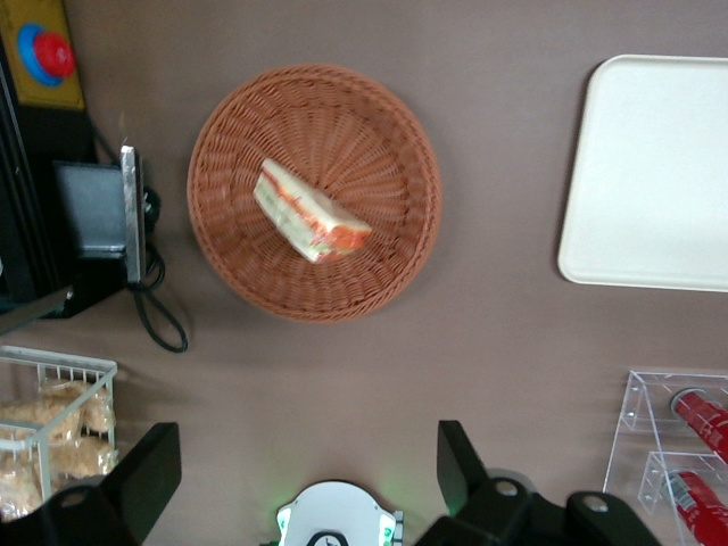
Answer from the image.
Depth estimate for the spot at (692, 99), please. Answer in millimeters.
about 499 mm
The spot at (87, 81) closer than the spot at (337, 480)?
yep
Work out which of the spot at (183, 122) and the spot at (217, 466) is closer to the camera.
the spot at (183, 122)
